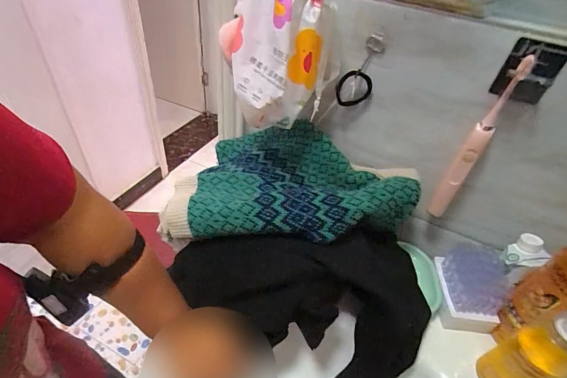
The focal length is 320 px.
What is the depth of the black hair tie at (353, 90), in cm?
47.7
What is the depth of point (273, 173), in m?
0.463
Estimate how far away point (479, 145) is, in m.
0.421
